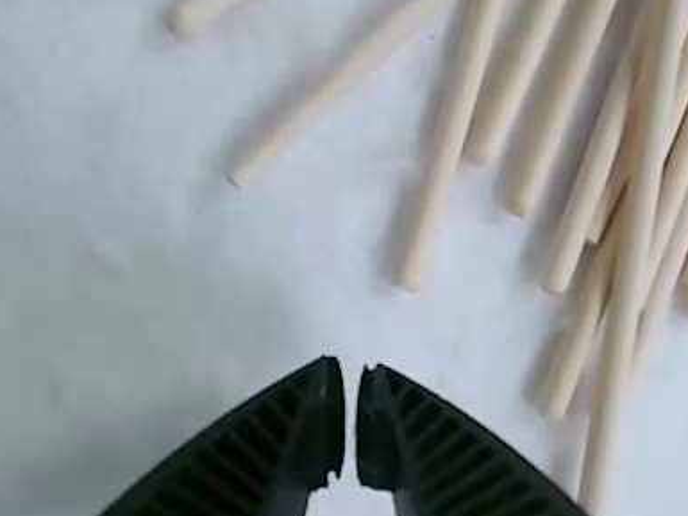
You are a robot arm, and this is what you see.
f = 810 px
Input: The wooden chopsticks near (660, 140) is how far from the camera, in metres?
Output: 0.166 m.
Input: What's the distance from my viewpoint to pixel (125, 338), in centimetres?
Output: 14.4 cm.
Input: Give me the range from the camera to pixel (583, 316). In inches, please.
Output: 6.6 in.
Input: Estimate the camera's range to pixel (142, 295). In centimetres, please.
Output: 14.5 cm.
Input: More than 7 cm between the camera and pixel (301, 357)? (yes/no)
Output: Yes.
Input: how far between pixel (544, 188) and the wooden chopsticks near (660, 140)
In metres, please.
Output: 0.025 m.
